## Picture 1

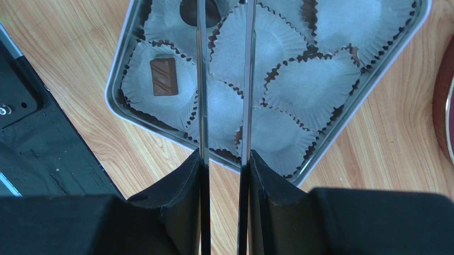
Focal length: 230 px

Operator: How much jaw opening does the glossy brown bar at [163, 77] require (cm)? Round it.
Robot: 2 cm or so.
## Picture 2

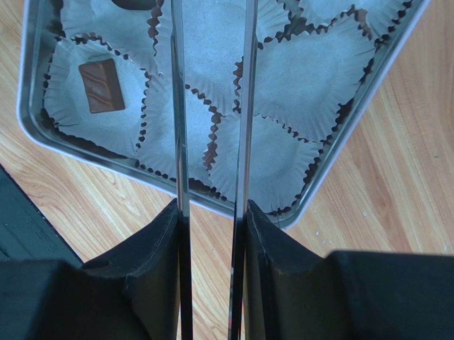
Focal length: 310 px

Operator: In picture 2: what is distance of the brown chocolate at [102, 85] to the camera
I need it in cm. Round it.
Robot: The depth is 20 cm.
